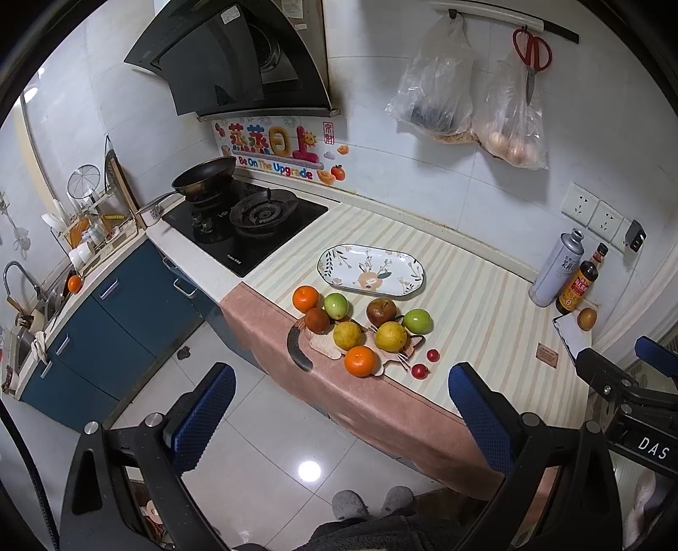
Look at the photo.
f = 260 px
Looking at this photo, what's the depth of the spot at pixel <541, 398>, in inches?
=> Close to 16.6 in.
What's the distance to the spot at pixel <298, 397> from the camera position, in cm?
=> I'd estimate 69.9 cm.
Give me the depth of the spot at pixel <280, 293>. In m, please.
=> About 0.659 m.
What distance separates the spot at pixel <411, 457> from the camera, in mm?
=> 502 mm, roughly.
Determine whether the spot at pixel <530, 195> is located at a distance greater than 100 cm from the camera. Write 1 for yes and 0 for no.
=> 0
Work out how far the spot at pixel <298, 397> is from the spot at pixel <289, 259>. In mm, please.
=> ~402 mm
